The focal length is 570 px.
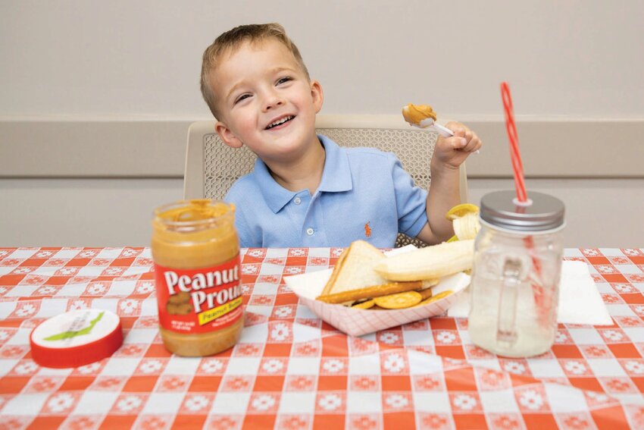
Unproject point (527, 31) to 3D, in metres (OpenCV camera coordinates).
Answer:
(0.62, -0.56, 1.74)

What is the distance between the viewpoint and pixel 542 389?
579 millimetres

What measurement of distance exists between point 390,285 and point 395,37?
4.00ft

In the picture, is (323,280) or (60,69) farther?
(60,69)

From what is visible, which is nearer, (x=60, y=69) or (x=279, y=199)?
(x=279, y=199)

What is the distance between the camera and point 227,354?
67cm

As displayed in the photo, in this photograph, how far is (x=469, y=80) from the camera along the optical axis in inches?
70.4

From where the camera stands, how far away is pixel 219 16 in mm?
1760

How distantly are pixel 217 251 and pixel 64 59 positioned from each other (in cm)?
148

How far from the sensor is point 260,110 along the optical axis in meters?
1.17

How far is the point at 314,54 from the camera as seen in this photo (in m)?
1.78

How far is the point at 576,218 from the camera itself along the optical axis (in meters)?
1.96

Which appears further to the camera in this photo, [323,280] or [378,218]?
[378,218]

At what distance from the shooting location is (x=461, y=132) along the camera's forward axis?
41.2 inches

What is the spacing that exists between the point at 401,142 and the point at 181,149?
0.80 meters

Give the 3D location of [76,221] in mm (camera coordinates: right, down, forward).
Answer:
(-861, 24, 2012)

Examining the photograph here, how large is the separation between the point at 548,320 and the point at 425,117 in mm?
391

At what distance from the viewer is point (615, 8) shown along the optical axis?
1726 mm

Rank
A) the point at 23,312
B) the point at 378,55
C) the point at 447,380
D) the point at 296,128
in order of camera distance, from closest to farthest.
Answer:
the point at 447,380 < the point at 23,312 < the point at 296,128 < the point at 378,55

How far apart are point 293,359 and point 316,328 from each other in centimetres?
7

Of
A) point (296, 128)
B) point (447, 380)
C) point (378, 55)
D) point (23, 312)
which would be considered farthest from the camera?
point (378, 55)

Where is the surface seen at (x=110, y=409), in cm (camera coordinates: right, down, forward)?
(-21, 20, 58)

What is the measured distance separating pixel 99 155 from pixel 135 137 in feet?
0.46
